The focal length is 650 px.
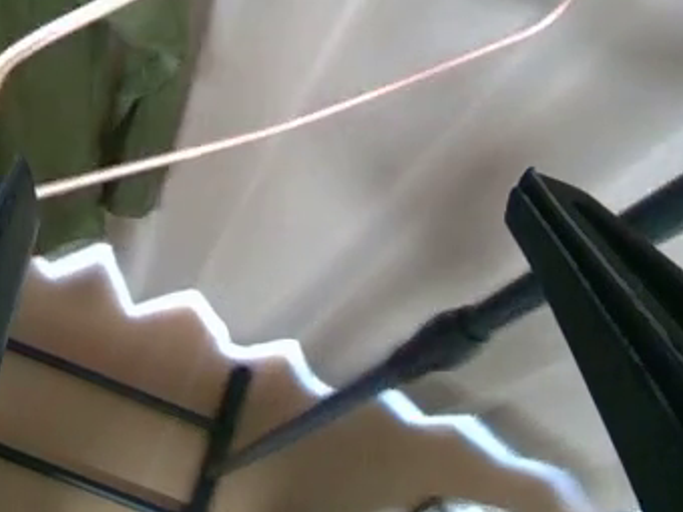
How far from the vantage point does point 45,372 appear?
3.281ft

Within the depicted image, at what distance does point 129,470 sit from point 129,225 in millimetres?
403

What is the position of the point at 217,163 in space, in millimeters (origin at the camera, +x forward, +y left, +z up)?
(736, 143, 107)

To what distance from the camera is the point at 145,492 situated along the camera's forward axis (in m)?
1.018

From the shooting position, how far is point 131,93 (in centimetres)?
60.5

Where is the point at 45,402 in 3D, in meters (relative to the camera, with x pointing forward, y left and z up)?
(0.989, 0.471, -0.236)

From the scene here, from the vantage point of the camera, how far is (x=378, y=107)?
0.604m

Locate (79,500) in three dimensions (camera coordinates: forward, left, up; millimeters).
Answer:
(977, 406, -381)

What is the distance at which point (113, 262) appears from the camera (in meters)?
1.023

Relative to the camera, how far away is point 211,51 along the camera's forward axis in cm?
58.7

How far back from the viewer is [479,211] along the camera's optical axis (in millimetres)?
737

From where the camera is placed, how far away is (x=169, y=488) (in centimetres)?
103.5

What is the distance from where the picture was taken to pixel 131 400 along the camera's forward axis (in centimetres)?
104.8
